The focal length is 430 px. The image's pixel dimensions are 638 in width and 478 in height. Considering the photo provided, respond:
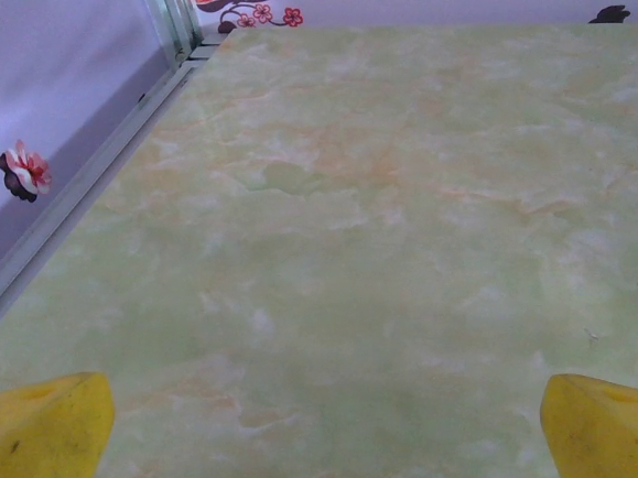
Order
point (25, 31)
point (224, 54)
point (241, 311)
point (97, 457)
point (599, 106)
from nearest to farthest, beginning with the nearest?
point (97, 457)
point (241, 311)
point (599, 106)
point (25, 31)
point (224, 54)

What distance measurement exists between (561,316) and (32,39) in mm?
377

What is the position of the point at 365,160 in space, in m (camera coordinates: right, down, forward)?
(0.028, -0.048, 0.262)

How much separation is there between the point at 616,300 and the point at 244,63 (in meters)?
0.318

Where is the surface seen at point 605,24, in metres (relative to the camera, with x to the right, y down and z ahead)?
(0.231, -0.173, 0.342)

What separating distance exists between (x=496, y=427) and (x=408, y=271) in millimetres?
75

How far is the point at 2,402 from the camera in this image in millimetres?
76

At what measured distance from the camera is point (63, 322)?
20.8cm

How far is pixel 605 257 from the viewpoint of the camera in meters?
0.197

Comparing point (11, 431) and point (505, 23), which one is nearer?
point (11, 431)

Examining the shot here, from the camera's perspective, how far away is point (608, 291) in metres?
0.185

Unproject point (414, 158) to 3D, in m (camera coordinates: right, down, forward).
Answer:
(0.057, -0.049, 0.259)

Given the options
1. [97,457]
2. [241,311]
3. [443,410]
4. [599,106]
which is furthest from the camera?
[599,106]

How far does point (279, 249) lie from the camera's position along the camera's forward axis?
0.223 m

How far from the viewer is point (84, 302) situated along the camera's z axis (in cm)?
21.5

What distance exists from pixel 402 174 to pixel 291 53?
0.604 feet

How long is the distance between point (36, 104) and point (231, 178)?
176mm

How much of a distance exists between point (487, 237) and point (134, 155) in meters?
0.231

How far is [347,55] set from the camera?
1.164 feet

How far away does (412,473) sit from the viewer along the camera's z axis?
0.149 metres

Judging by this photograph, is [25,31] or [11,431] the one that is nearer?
[11,431]

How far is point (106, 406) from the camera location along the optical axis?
93 millimetres

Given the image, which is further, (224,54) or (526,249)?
(224,54)
